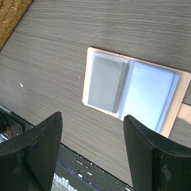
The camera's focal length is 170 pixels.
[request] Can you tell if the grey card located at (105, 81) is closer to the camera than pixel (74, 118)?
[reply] yep
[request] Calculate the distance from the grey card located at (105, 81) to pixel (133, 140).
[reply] 17.4 cm
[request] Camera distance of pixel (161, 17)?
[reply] 21.5 cm
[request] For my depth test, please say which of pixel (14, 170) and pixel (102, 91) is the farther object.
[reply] pixel (102, 91)
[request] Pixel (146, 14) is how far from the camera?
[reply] 22.4 cm
